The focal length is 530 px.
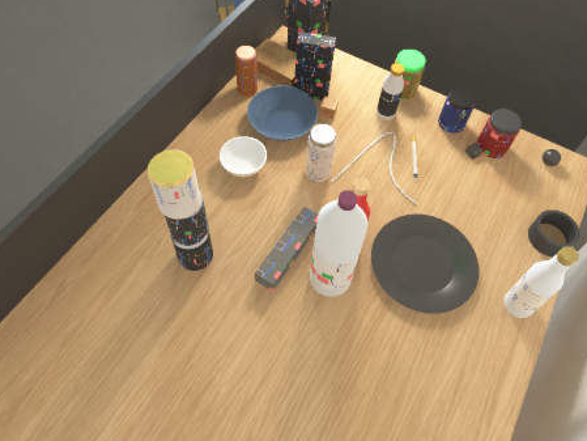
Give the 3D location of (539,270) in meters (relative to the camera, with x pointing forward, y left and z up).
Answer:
(0.981, -0.449, -0.087)

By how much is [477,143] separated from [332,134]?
1.349 ft

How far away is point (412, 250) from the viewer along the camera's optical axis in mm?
1166

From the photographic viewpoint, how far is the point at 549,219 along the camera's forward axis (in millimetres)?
1197

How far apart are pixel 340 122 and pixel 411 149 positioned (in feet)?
0.624

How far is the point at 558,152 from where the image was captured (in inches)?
49.90

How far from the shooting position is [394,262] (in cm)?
115.1

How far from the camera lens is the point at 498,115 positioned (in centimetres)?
122.9

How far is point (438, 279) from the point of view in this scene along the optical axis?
1135mm

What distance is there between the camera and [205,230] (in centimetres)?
103.3

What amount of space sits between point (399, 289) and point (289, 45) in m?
0.749

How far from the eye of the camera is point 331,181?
4.102 feet

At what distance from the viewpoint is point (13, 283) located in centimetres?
103.8

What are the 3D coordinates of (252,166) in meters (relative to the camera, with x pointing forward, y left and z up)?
(1.260, 0.094, 0.130)

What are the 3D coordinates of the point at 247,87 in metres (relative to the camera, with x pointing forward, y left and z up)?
(1.338, 0.115, 0.343)
